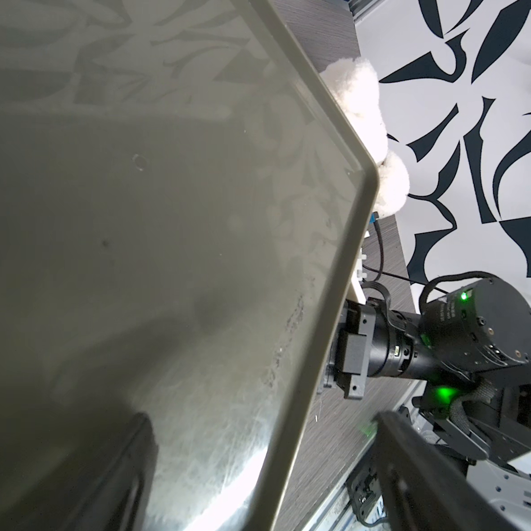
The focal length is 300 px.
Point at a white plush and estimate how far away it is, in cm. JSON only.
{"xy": [348, 75], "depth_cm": 38.1}
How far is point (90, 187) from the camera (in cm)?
9.3
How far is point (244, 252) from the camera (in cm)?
12.8
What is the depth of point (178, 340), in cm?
10.7
